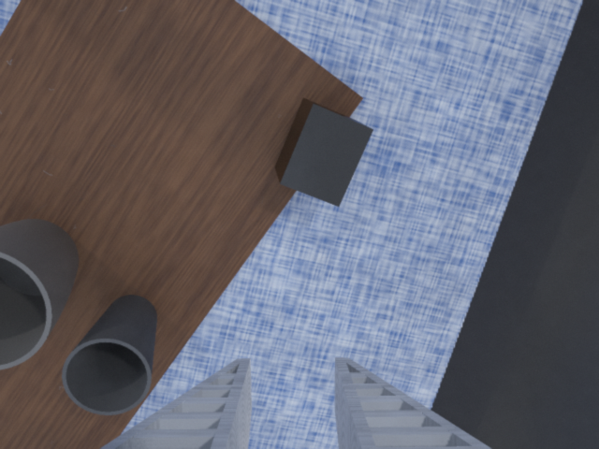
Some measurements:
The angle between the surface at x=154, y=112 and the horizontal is 0°.
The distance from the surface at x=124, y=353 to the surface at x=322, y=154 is 0.257 meters.
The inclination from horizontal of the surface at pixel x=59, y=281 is 87°.
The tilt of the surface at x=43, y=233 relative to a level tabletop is 83°.
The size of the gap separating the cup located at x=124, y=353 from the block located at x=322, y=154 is 0.165 meters.
